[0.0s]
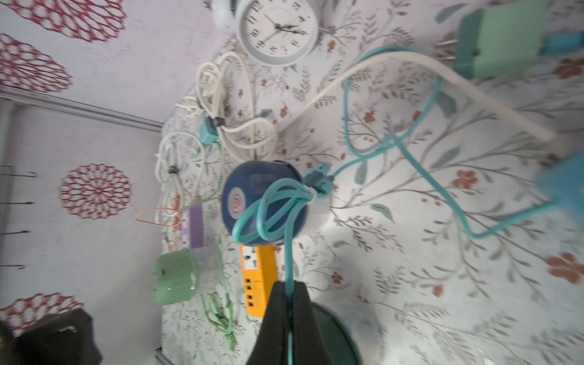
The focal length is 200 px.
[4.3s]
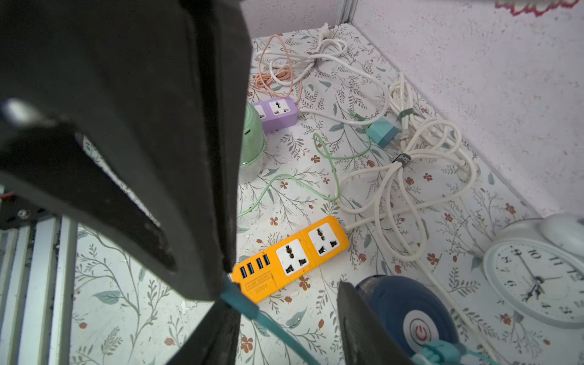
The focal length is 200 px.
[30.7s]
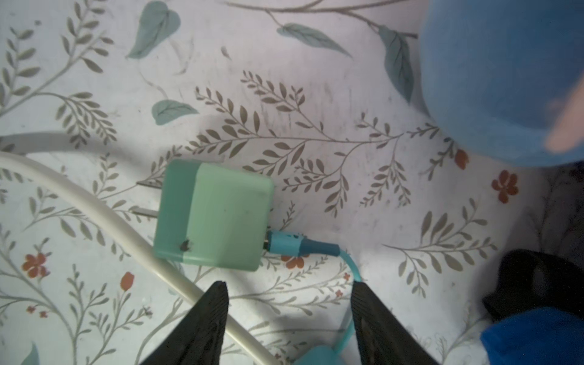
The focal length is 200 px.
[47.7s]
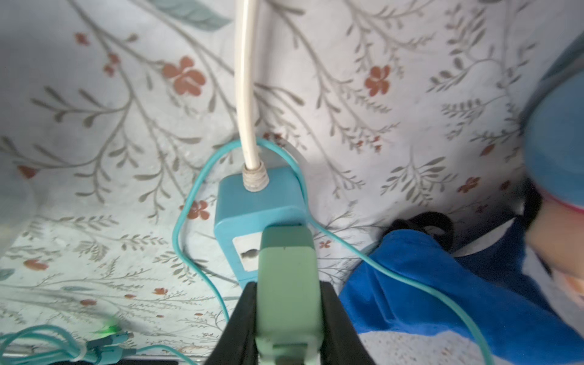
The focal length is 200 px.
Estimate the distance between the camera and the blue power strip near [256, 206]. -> Around 10.1 cm
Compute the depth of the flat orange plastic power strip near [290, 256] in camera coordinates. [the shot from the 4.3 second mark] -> Around 27.1 cm
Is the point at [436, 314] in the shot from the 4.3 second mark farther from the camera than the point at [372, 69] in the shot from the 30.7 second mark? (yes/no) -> Yes
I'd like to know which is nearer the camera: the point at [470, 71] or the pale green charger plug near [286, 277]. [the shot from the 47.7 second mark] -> The pale green charger plug near [286, 277]
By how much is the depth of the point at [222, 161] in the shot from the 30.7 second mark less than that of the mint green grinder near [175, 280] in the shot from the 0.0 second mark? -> 24.4 cm
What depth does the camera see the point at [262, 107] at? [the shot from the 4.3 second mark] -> Around 39.3 cm
